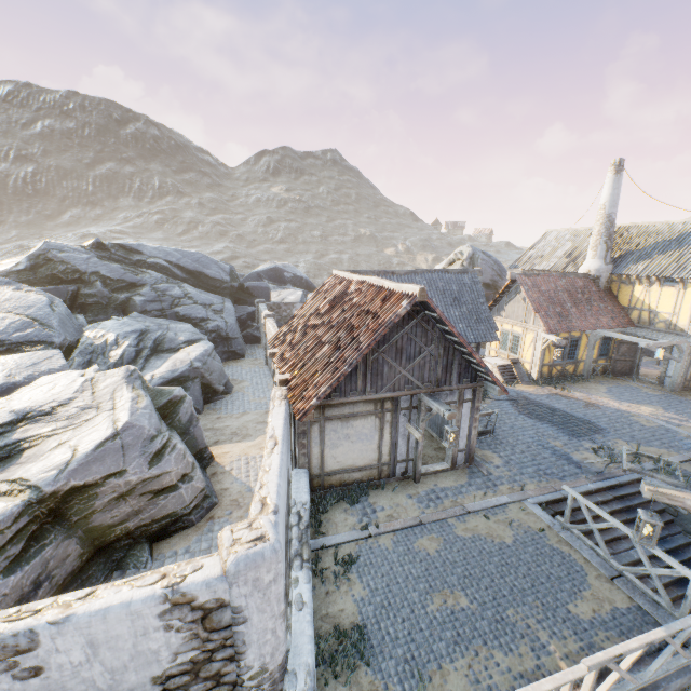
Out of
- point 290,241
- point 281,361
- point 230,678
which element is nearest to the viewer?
point 230,678

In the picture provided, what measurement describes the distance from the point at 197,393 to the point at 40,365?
5.31 m

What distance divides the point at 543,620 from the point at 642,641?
1795mm

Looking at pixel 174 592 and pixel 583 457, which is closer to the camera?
pixel 174 592

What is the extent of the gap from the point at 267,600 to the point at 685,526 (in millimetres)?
12594

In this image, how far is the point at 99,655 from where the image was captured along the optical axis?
13.0 feet

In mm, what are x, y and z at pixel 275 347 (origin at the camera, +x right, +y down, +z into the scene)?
(-2779, 65, 13789)

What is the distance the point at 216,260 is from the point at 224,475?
71.3ft

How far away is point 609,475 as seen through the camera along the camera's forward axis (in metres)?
11.1

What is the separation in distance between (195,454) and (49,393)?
420cm

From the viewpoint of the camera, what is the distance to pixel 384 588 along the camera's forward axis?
7.30m

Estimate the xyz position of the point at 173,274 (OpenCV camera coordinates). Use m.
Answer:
(-12.10, -4.97, 24.28)

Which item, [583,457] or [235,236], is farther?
[235,236]

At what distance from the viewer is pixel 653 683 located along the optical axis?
5750 millimetres

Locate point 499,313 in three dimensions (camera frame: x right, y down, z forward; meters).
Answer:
(9.54, -1.97, 21.42)

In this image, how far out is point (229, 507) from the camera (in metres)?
9.53

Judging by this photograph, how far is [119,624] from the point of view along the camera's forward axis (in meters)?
3.92

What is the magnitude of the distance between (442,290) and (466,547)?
11.3 metres

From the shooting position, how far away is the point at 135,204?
247ft

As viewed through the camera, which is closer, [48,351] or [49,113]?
[48,351]

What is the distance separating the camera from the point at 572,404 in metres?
16.5

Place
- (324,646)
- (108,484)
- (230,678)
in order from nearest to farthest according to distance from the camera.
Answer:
(230,678) < (324,646) < (108,484)

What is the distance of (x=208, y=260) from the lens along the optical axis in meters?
27.7
